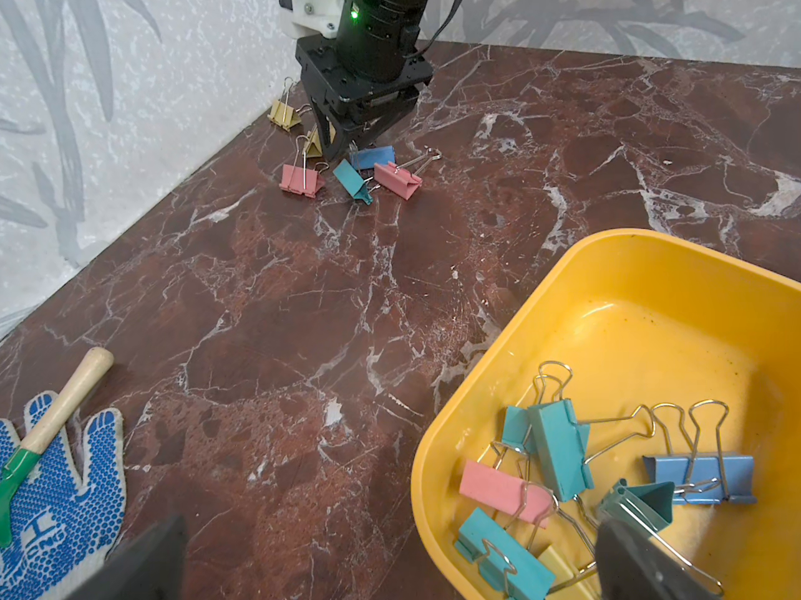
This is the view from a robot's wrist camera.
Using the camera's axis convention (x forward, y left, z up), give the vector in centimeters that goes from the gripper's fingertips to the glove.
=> [18.6, 25.9, -12.9]
